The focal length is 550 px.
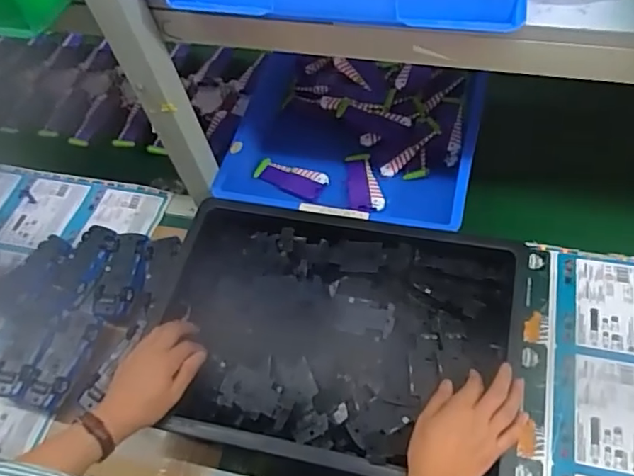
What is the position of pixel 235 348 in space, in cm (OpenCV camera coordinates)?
(-9.5, 13.0, 65.4)

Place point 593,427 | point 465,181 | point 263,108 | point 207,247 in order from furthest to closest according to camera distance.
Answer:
point 263,108
point 465,181
point 207,247
point 593,427

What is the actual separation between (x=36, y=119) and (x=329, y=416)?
83.1 centimetres

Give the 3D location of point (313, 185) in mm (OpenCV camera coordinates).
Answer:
(-5, -83, 875)

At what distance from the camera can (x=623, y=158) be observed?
893 mm

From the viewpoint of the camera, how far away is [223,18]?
59.4cm

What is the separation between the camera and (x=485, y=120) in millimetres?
917

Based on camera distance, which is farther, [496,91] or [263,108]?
[263,108]

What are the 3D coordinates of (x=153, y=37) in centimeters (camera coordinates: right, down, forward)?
(-18.1, -22.3, 62.0)

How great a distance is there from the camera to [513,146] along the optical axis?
0.940m

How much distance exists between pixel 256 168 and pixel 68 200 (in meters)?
0.329

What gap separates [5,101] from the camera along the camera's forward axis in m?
1.112

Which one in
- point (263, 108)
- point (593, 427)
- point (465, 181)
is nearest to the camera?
point (593, 427)

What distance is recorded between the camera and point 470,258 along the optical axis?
697mm

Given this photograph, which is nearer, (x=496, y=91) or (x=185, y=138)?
(x=185, y=138)

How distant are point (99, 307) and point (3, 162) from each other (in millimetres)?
415

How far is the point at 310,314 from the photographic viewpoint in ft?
2.185

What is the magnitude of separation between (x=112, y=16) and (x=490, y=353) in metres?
0.559

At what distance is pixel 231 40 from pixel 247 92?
1.261 feet

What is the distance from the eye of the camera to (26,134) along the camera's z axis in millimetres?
1039

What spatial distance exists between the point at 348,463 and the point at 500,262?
0.998 feet

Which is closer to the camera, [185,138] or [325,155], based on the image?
[185,138]

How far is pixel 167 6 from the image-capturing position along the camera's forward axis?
23.78 inches
